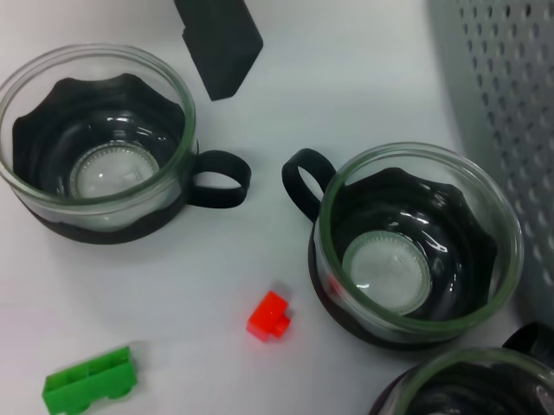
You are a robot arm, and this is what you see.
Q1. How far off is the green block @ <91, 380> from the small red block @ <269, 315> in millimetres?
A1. 69mm

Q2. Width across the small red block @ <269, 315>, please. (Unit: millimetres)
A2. 15mm

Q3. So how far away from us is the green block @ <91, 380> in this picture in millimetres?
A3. 191mm

